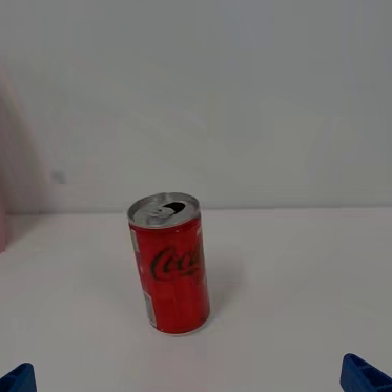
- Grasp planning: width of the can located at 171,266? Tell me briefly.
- The can located at 171,266 is roughly 5.0 centimeters across.
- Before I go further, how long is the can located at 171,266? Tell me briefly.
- The longest measurement of the can located at 171,266 is around 11.3 centimeters.
